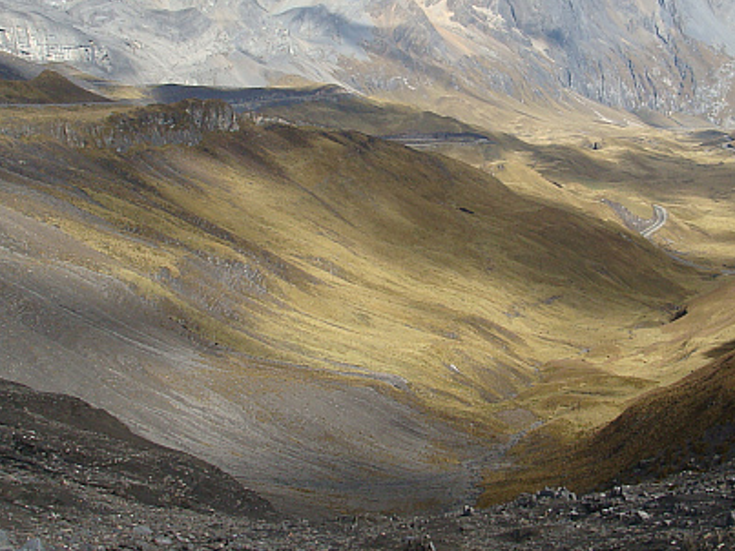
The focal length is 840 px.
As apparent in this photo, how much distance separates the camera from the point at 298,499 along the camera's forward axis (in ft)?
180

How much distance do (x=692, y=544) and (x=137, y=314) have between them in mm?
61904

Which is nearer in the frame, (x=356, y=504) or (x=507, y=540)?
(x=507, y=540)

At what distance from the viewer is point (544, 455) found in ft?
224

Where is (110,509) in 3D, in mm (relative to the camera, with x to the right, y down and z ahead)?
(-9819, 9043, 33893)

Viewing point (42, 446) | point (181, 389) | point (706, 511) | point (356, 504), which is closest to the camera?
point (706, 511)

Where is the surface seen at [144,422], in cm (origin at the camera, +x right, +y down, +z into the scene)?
(-1535, 1023, 6084)

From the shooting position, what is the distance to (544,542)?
1038 inches

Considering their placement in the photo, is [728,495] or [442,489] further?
[442,489]

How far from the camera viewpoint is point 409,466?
2638 inches

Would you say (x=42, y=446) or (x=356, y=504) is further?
(x=356, y=504)

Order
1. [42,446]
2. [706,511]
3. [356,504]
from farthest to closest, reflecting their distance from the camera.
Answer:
[356,504] > [42,446] > [706,511]

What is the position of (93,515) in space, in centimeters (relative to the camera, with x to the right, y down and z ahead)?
(-981, 869, 3188)

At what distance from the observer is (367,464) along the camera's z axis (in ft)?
215

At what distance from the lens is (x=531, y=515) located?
3178 centimetres

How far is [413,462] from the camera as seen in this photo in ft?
223

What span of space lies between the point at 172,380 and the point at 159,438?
9.00m

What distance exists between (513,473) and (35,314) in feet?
125

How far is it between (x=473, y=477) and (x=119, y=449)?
29.1 m

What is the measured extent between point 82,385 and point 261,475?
14354 mm

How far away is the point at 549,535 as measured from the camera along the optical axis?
1069 inches

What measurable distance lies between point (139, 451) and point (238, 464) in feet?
41.9

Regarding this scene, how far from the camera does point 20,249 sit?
7907 centimetres
